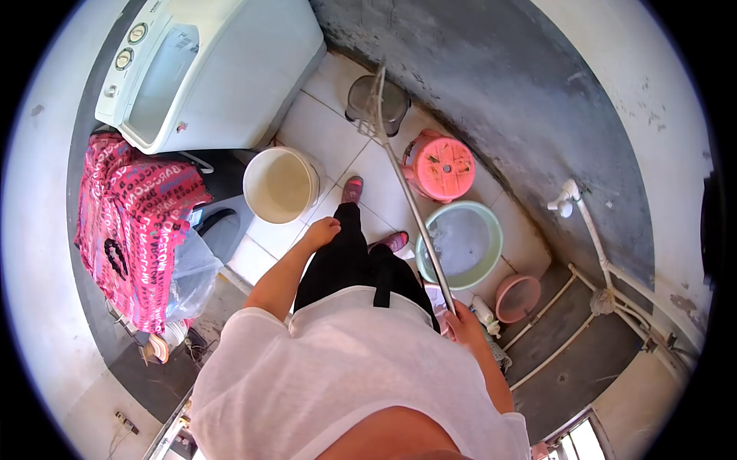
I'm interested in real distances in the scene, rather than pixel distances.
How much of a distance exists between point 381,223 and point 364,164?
327 millimetres

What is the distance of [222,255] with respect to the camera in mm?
1164

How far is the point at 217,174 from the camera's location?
1.204 metres

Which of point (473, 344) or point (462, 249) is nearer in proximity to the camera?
point (473, 344)

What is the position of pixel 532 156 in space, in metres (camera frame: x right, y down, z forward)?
(0.610, -0.263, 0.636)

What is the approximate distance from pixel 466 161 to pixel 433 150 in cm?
15.7

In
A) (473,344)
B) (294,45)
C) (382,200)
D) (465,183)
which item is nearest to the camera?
(473,344)

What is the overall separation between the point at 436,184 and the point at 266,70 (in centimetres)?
80.0

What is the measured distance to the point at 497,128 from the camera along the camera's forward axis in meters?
0.683

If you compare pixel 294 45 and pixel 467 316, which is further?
pixel 294 45

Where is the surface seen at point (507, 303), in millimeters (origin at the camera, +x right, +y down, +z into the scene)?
(984, 486, 1295)

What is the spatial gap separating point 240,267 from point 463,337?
1.341 metres

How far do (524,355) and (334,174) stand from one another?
155.2 centimetres

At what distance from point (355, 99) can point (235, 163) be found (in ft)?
3.106

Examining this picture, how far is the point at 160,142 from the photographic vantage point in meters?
0.430

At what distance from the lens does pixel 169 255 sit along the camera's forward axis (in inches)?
22.08

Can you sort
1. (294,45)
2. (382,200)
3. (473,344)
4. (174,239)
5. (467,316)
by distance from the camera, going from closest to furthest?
1. (473,344)
2. (467,316)
3. (174,239)
4. (294,45)
5. (382,200)

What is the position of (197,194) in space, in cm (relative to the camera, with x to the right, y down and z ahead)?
(-55.8, -12.4, 65.7)

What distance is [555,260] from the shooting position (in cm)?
117.1

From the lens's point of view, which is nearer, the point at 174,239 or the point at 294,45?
the point at 174,239

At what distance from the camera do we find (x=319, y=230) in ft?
1.816

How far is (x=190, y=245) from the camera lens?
0.651m

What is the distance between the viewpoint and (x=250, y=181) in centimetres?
88.1
